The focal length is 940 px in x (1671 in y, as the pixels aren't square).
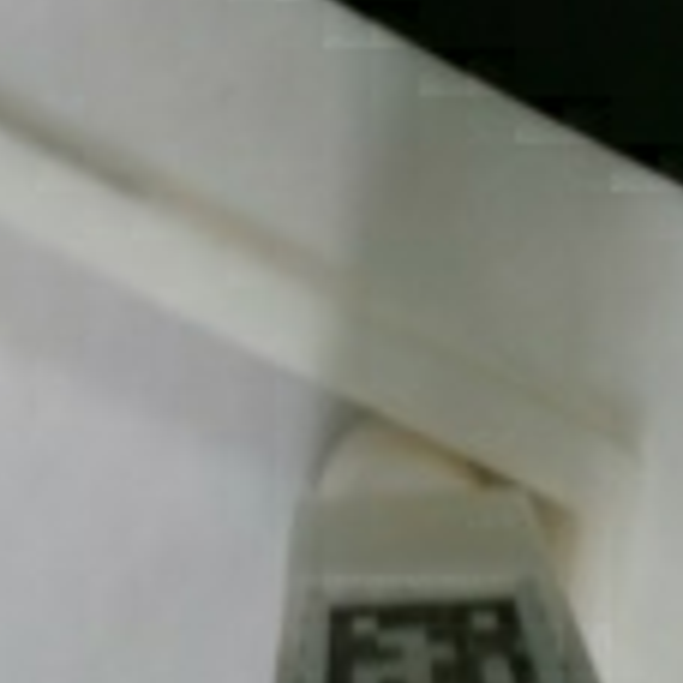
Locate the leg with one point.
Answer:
(434, 656)

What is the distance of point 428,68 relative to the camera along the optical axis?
122mm

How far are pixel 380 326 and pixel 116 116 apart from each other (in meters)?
0.037

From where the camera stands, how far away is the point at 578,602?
5.03 inches

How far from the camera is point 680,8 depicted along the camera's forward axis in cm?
14.7

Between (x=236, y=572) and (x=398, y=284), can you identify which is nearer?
(x=398, y=284)

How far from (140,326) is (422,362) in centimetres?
5.1

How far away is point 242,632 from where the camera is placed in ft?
0.513

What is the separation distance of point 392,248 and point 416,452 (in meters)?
0.019

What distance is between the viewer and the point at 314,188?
0.123 m

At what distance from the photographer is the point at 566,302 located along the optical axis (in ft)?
0.407

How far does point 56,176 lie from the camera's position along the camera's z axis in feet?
0.408

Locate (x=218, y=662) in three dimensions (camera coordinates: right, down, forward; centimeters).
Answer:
(-2.0, 3.0, 15.7)

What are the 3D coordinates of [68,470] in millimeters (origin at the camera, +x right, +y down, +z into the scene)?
(-44, 12, 154)

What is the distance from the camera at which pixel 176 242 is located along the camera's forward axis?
4.91 inches

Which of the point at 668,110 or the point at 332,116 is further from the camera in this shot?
the point at 668,110

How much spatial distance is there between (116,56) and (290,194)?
2.4 centimetres

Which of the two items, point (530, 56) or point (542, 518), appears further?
point (530, 56)
